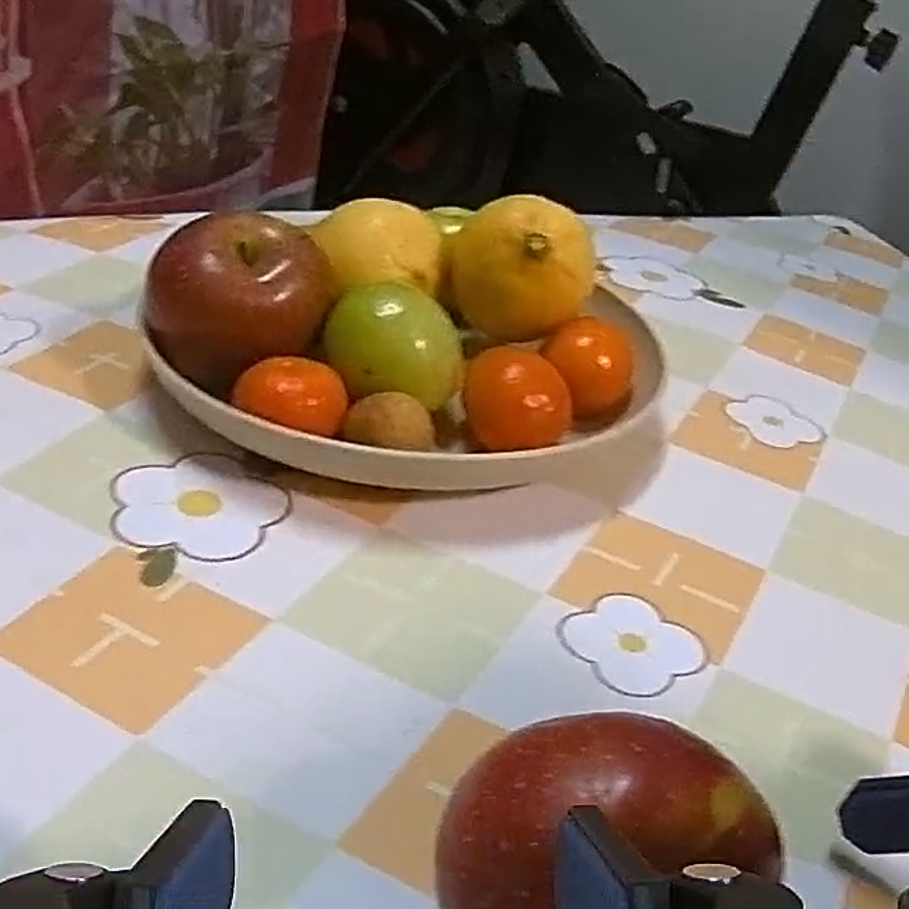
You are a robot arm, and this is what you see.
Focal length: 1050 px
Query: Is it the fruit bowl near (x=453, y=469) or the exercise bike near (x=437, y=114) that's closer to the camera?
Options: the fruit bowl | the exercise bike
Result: the fruit bowl
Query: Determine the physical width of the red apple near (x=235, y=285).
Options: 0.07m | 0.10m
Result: 0.07m
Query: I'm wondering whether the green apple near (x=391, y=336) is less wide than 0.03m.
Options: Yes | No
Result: No
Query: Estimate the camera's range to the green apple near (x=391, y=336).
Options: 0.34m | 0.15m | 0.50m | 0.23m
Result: 0.34m
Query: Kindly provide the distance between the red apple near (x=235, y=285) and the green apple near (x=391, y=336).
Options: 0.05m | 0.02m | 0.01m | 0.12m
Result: 0.05m
